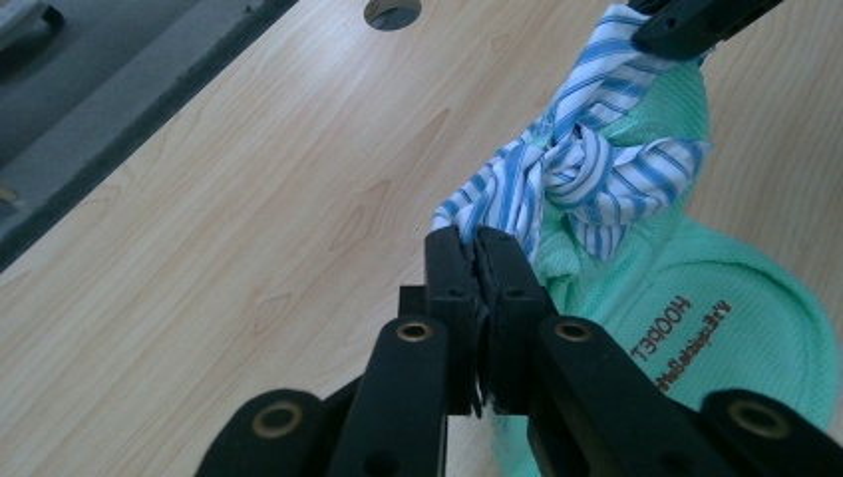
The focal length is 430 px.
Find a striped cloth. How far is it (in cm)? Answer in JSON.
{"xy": [607, 183], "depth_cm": 12.3}
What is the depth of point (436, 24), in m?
0.345
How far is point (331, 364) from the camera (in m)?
0.248
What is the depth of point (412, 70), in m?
0.328
